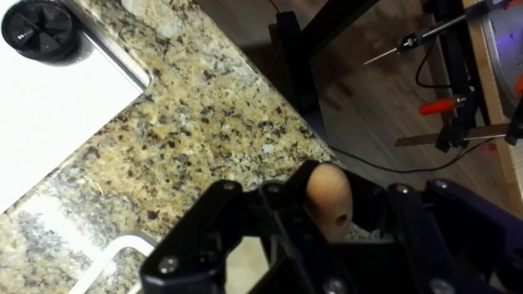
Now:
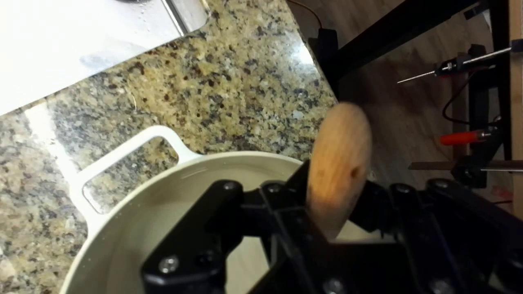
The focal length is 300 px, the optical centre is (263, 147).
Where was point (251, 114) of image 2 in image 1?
[221, 162]
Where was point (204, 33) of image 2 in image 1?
[150, 95]
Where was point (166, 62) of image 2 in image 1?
[120, 137]
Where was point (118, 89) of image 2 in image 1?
[78, 180]
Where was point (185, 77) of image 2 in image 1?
[144, 147]
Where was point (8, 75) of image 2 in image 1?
out of view
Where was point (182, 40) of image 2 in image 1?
[130, 110]
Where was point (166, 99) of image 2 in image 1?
[130, 175]
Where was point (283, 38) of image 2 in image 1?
[233, 76]
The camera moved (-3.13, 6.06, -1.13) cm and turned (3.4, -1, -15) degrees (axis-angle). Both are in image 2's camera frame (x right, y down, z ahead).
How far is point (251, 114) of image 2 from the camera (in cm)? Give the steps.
In image 1: (221, 162)
Lens distortion: small
Corrected for the turn = (221, 162) rotated by (-3.4, 1, 15) degrees = (221, 169)
Disparity in y = 169 − 114 = 55 px
Pixels from centre = 169 − 147 = 22 px
Depth = (focal length × move down − pixels from centre × move ahead) ÷ disparity = (300 × 6.06 − 22 × (-1.13)) ÷ 55 = (1818 − (-24.86)) ÷ 55 = 1842.86 ÷ 55 = 33.5 cm
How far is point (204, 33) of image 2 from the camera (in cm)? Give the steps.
In image 1: (150, 95)
Lens distortion: small
Corrected for the turn = (150, 95) rotated by (-3.4, 1, 15) degrees = (172, 87)
Disparity in y = 87 − 33 = 54 px
Pixels from centre = 87 − 147 = -60 px
Depth = (focal length × move down − pixels from centre × move ahead) ÷ disparity = (300 × 6.06 − (-60) × (-1.13)) ÷ 54 = (1818 − 67.8) ÷ 54 = 1750.2 ÷ 54 = 32.4 cm
